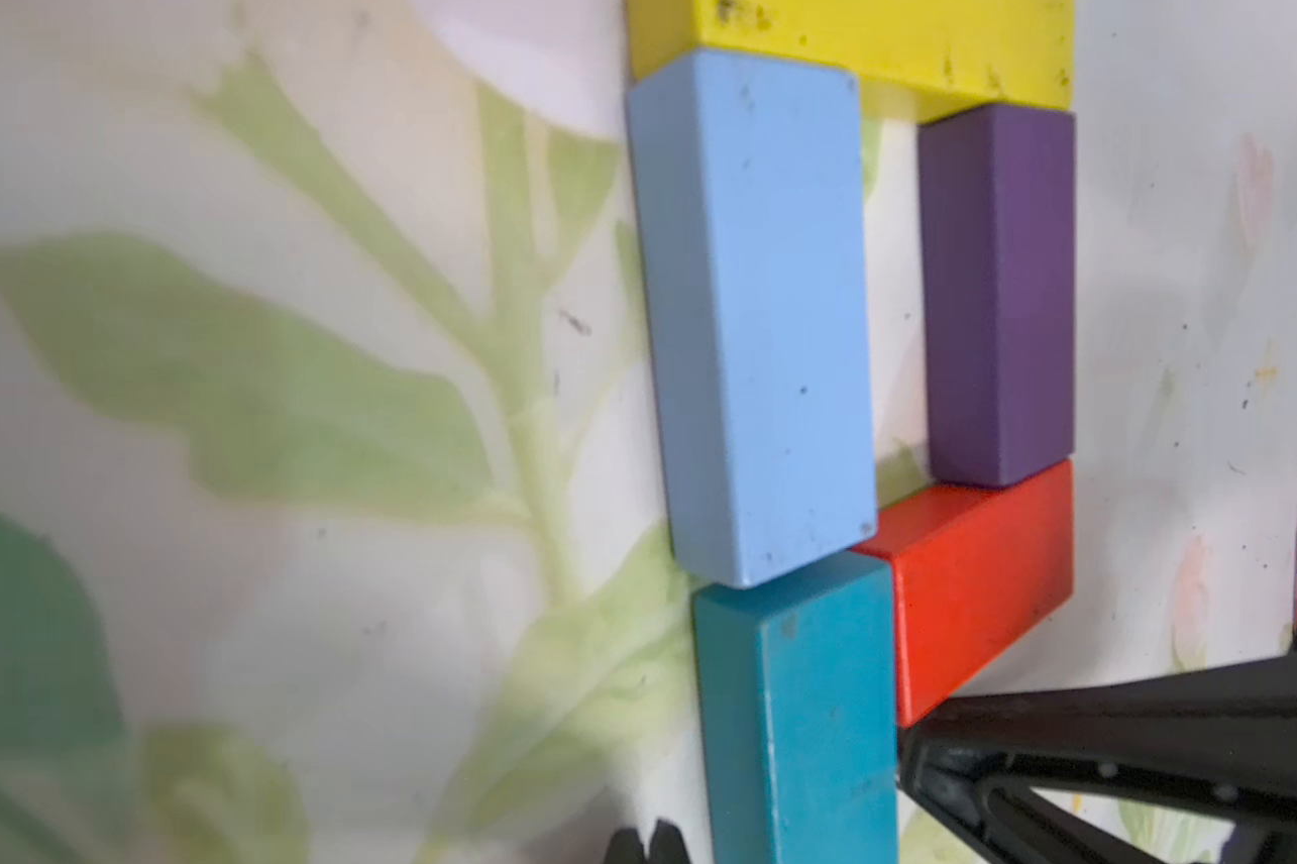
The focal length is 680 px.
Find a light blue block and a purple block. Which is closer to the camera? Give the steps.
Light blue block: pixel (745, 131), depth ≈ 8.3 cm
Purple block: pixel (993, 156), depth ≈ 11.4 cm
Depths: 8.3 < 11.4
Closer to the camera: light blue block
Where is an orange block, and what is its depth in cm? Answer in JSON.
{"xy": [973, 547], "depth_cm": 12.2}
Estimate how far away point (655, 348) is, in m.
0.093
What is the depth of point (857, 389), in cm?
9.9
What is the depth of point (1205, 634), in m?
0.246
